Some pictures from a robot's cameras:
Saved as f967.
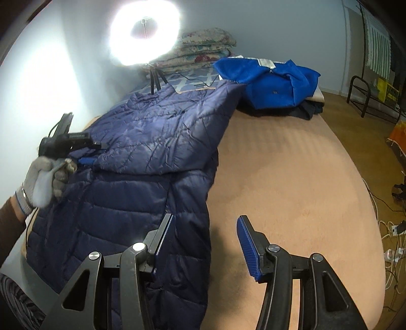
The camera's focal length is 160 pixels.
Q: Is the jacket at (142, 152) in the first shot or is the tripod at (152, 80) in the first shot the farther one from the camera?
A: tripod
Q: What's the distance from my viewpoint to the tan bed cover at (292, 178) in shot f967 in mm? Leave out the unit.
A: 232
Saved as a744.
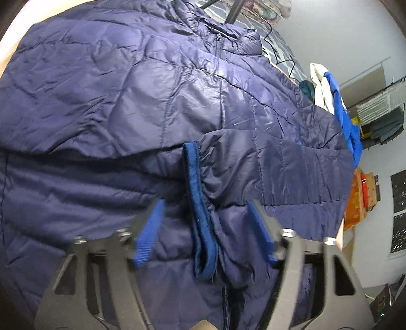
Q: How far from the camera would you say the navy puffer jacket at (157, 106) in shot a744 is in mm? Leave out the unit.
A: 123
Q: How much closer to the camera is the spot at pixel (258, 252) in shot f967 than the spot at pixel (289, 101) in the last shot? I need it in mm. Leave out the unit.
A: 190
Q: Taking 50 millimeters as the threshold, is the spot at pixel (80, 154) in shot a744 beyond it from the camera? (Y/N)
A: Y.
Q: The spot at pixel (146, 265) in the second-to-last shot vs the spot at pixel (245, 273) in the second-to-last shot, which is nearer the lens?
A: spot at pixel (146, 265) in the second-to-last shot
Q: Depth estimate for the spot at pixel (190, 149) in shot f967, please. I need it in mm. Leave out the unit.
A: 265
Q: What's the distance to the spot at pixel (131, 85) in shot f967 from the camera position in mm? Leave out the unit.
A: 908
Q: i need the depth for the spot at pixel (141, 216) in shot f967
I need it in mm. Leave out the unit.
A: 218
